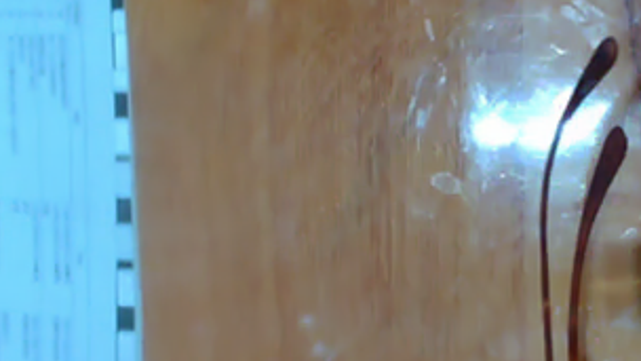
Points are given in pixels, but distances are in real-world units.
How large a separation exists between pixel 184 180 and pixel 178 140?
1.7 cm

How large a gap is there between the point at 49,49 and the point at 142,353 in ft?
0.445

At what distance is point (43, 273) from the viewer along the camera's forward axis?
17.04 inches

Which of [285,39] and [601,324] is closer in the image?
[601,324]

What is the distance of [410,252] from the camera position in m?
0.368

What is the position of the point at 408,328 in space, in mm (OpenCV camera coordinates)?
(34, 58, 371)

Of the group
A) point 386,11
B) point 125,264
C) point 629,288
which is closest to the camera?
point 629,288

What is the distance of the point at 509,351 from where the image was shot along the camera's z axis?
1.169ft

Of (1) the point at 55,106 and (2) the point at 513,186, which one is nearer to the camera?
(2) the point at 513,186

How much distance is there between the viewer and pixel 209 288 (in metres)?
0.402

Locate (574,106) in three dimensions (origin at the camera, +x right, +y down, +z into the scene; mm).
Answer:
(92, -27, 340)

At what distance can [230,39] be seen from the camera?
390 millimetres

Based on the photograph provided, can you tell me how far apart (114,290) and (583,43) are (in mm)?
222

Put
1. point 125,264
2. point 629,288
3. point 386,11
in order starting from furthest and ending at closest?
point 125,264 > point 386,11 > point 629,288

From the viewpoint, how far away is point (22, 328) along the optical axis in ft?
1.441

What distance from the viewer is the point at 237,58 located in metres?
0.389

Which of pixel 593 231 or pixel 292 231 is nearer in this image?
pixel 593 231

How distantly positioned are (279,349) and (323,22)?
133 millimetres

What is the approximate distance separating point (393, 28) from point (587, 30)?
7.3cm

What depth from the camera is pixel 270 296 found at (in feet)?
1.286

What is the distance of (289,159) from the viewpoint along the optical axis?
384 millimetres

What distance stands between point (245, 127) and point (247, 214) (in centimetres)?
3.5

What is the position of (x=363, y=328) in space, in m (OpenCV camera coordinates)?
(0.017, 0.059, 0.378)
